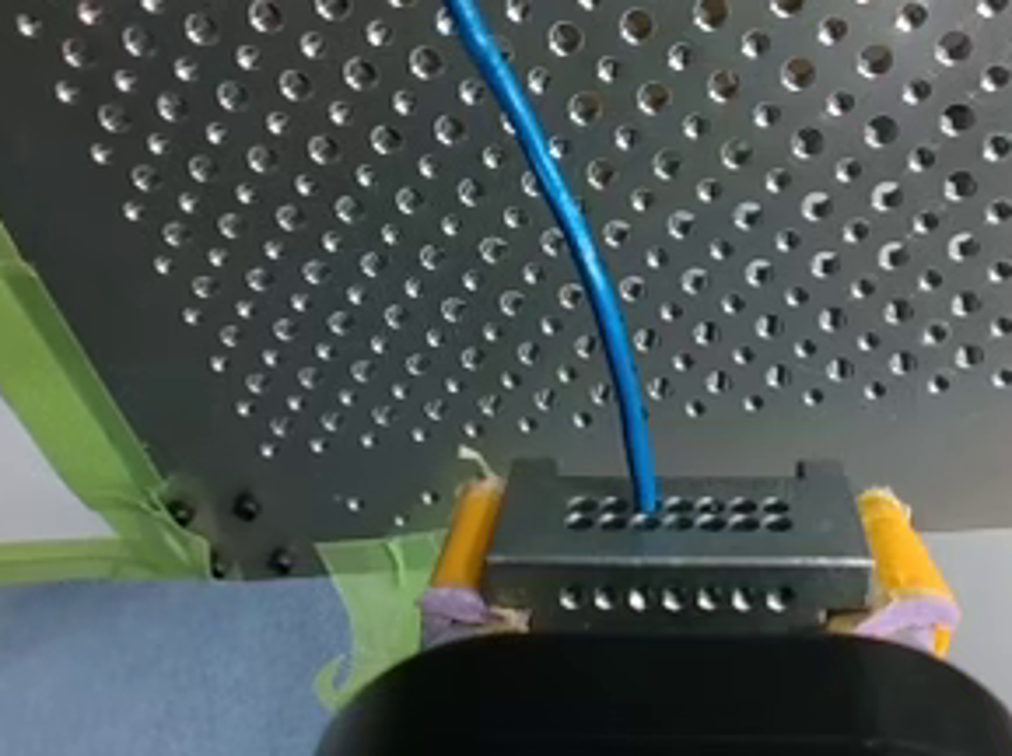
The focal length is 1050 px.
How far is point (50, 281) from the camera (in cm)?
35.2
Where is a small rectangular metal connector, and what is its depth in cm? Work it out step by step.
Position in the image: (747, 558)
Opposite edges: (495, 544), (867, 548)
Size in pixels = sqrt((867 - 495)**2 + (548 - 544)**2) = 372 px
Real size ~ 4.2 cm
Depth = focal length * real size / size in pixels = 1050 * 4.2 / 372 = 11.9 cm
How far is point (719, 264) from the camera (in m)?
0.321
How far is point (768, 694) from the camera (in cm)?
8.7
